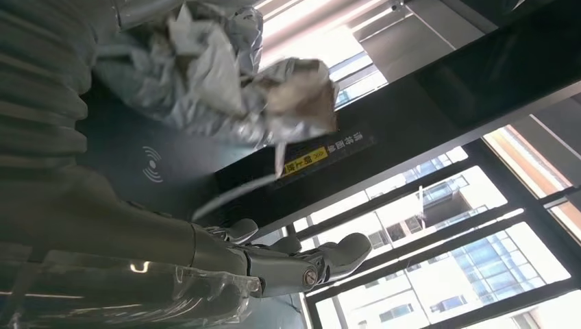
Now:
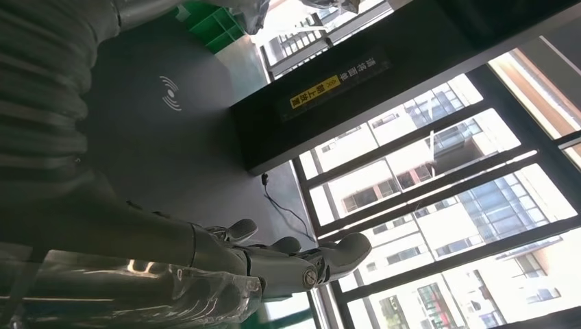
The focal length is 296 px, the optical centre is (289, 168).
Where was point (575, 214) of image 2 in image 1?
[569, 276]
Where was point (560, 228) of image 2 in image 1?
[555, 290]
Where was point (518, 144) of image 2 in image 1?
[505, 202]
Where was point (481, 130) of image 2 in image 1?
[468, 183]
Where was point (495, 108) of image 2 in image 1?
[480, 166]
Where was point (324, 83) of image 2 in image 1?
[311, 154]
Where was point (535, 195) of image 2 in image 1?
[525, 252]
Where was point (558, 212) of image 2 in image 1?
[551, 273]
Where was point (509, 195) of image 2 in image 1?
[500, 249]
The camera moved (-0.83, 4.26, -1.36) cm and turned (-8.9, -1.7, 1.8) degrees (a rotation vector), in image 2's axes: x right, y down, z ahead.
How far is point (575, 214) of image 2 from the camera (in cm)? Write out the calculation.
In image 1: (569, 276)
Lens distortion: small
Corrected for the turn = (569, 276) rotated by (8.9, 1.7, -1.8) degrees = (576, 220)
Parallax in y = 220 − 214 = 6 px, too small to triangulate
Depth ≈ 228.6 cm
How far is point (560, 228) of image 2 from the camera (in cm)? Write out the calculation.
In image 1: (555, 290)
Lens distortion: small
Corrected for the turn = (555, 290) rotated by (8.9, 1.7, -1.8) degrees = (561, 233)
Parallax in y = 233 − 228 = 5 px, too small to triangulate
Depth ≈ 230.4 cm
